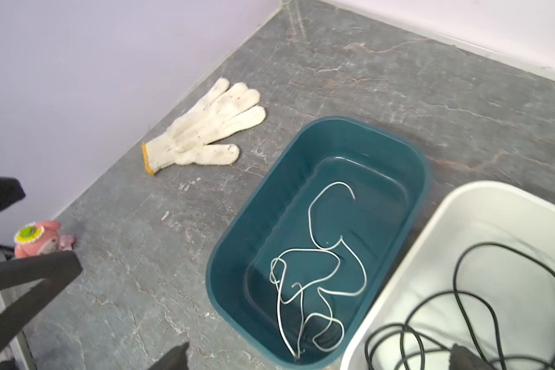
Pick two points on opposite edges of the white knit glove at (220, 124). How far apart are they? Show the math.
Real size ≈ 17.4 cm
Edges: (176, 163), (258, 92)
Size in pixels = √((258 - 176)² + (163 - 92)²) = 108 px
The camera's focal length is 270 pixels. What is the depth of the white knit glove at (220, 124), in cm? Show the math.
Distance = focal length · real size / size in pixels = 270 · 17.4 / 108 = 43.5 cm
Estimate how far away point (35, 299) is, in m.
0.143
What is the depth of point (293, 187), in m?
0.358
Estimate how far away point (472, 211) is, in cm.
28.6
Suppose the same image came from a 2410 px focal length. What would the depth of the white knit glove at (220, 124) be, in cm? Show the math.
Distance = focal length · real size / size in pixels = 2410 · 17.4 / 108 = 388.3 cm
